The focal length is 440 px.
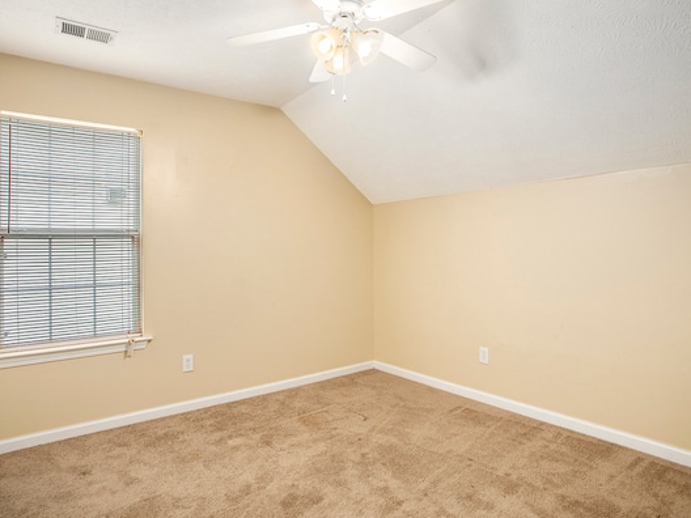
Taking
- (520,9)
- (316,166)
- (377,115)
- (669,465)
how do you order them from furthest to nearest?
1. (316,166)
2. (377,115)
3. (669,465)
4. (520,9)

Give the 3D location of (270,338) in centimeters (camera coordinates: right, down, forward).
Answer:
(-63, 66, 365)

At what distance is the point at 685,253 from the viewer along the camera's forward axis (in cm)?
247

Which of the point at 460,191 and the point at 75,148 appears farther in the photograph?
the point at 460,191

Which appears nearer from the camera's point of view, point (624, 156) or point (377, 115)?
point (624, 156)

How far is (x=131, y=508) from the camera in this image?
2.04 metres

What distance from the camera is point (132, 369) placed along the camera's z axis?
2996mm

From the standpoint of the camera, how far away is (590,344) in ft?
9.37

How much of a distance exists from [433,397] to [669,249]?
191cm

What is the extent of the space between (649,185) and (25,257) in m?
3.74

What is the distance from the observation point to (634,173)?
104 inches

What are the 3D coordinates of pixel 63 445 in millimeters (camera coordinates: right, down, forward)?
(-1731, 1144, 2650)

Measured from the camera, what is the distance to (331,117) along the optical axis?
3.43 metres

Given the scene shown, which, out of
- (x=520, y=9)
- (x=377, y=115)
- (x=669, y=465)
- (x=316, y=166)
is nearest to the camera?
(x=520, y=9)

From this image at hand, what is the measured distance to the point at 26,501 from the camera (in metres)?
2.07

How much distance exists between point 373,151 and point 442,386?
2.05m

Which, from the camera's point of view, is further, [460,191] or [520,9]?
[460,191]

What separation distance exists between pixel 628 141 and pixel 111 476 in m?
3.34

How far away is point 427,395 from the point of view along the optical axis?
3582mm

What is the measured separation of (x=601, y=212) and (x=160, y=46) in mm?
2836

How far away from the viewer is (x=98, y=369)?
9.39 ft

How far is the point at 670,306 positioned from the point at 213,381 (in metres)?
3.03

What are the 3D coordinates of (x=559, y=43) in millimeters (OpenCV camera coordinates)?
(1014, -1022, 2106)
